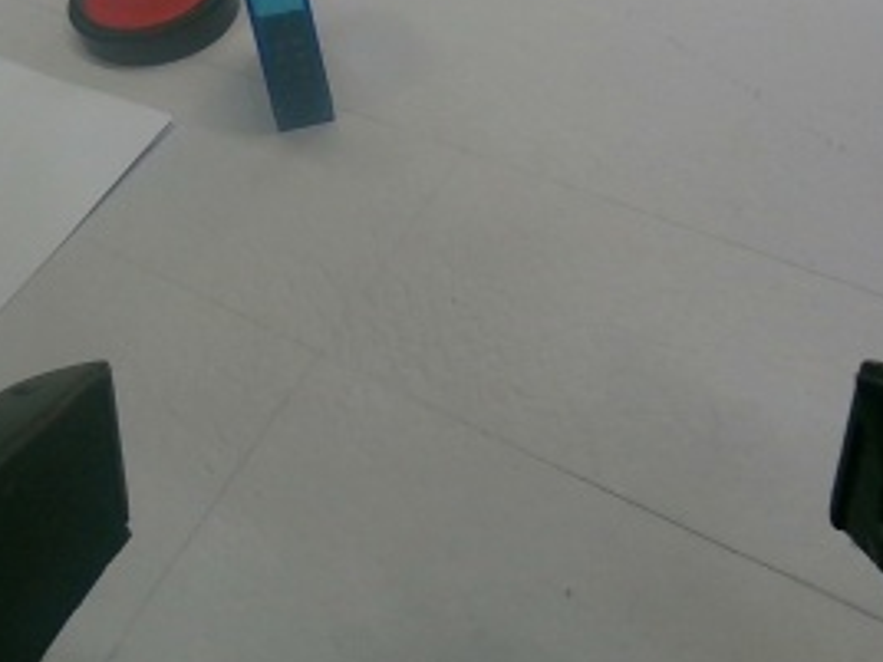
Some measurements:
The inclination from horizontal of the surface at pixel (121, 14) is 1°.
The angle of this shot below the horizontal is 58°.
